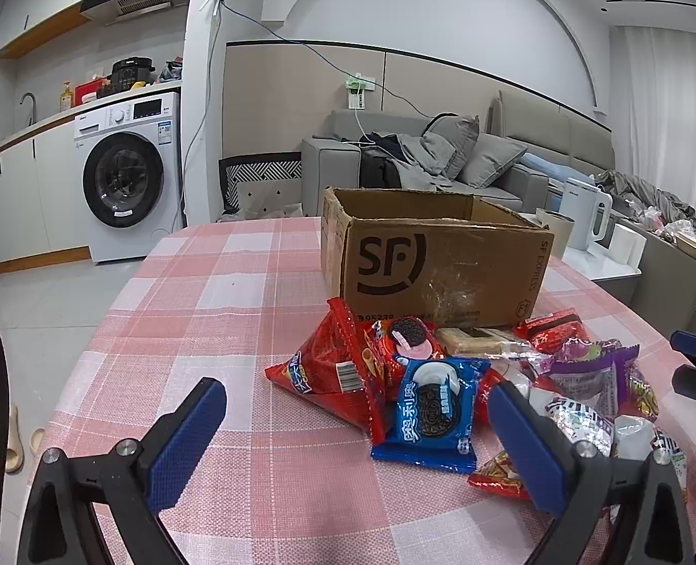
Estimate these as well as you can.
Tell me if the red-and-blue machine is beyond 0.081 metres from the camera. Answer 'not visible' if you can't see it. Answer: not visible
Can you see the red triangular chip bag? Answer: Yes.
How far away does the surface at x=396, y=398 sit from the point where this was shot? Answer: 0.190 metres.
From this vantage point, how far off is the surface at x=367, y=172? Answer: 1.374 metres.
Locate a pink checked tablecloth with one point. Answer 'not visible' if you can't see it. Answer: x=243, y=287
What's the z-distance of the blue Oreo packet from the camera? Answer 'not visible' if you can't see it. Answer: 0.177 metres.
